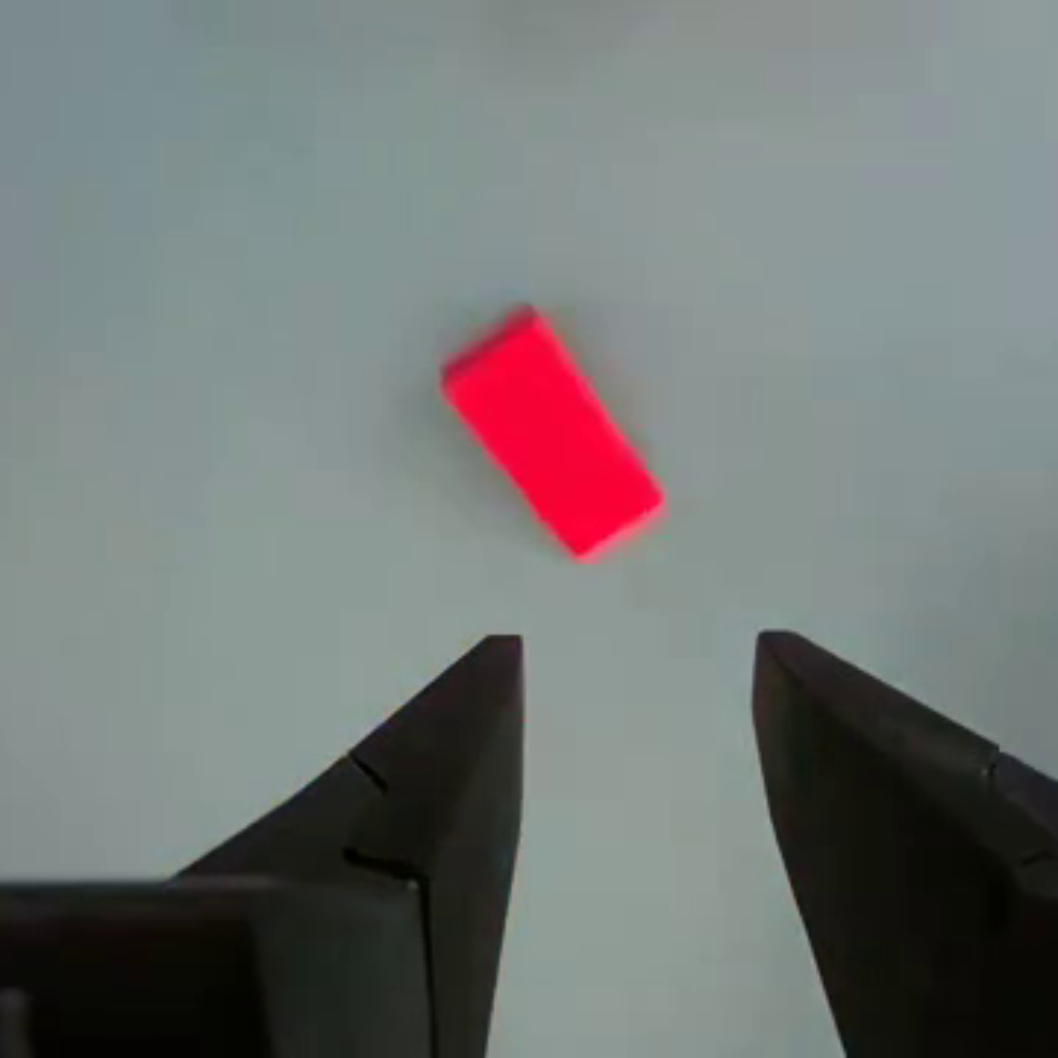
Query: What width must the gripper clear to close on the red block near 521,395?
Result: 1.1 inches
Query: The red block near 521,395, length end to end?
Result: 2.4 inches
